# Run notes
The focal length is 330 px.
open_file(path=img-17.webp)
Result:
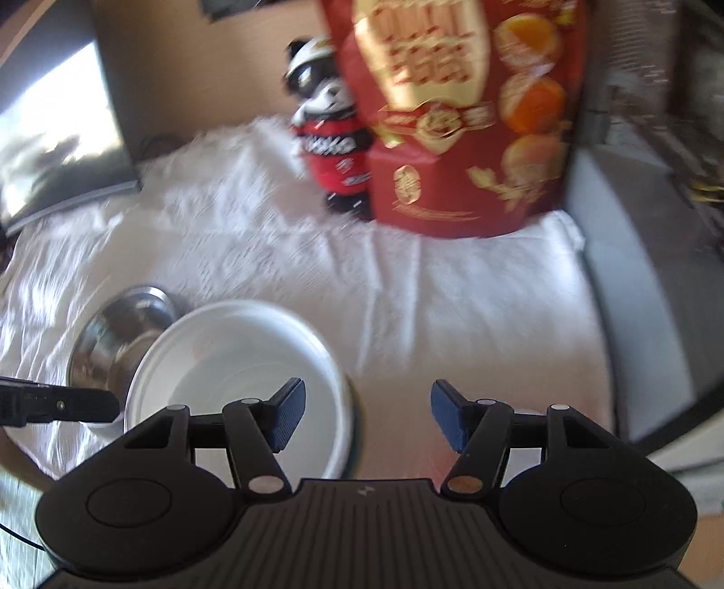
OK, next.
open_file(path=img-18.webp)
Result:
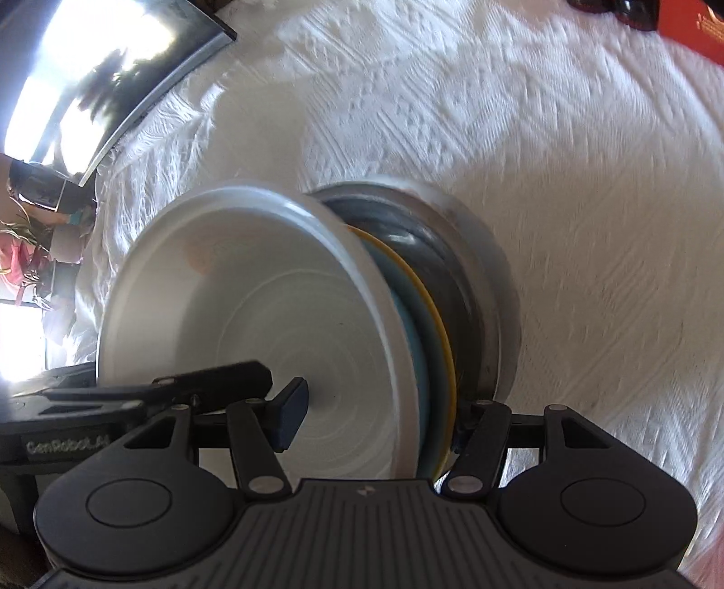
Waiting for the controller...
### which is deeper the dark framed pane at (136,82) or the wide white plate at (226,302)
dark framed pane

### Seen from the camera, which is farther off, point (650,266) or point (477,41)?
point (477,41)

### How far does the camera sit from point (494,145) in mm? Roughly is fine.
193

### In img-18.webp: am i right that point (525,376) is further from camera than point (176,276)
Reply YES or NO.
YES

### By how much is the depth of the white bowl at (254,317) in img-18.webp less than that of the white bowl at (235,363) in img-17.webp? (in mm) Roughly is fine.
78

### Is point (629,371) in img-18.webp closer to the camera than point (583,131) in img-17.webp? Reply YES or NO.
YES

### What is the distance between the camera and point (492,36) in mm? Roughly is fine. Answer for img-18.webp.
184

